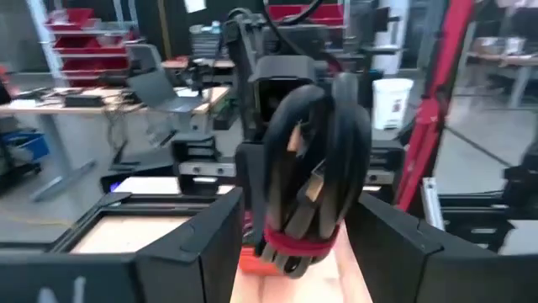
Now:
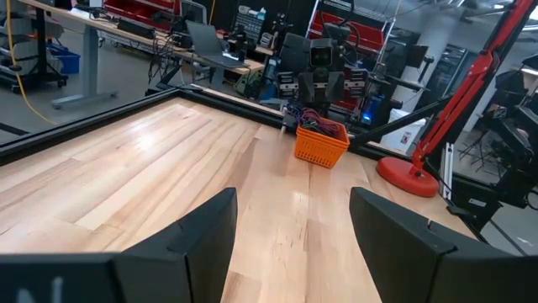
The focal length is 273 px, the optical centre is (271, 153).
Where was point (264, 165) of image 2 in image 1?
out of view
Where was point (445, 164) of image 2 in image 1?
[428, 206]
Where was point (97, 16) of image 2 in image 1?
[43, 99]
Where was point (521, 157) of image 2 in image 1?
[518, 169]
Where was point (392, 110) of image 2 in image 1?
[374, 82]
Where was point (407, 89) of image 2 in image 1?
[383, 56]
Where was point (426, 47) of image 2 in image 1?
[387, 8]
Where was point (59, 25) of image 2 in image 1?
[13, 116]
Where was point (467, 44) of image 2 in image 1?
out of view
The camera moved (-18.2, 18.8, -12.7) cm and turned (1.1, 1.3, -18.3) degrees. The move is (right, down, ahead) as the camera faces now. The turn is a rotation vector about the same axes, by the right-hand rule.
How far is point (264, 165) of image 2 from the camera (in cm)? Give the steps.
In image 1: out of view, so can't triangulate
Estimated depth ≈ 52.8 cm
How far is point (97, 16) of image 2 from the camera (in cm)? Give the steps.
In image 1: (43, 99)
Lens distortion: small
Without the rotation = (43, 99) rotated by (-1.1, -1.3, 18.3) degrees = (62, 33)
Disparity in x = 62 − 97 = -35 px
Pixels from centre = 62 − 271 = -209 px
Depth = (focal length × move right − pixels from centre × move ahead) / disparity = (273 × (-18.2) − (-209) × (-12.7)) / (-35) = (-4968.6 − 2654.3) / (-35) = -7622.9 / (-35) = 217.8 cm
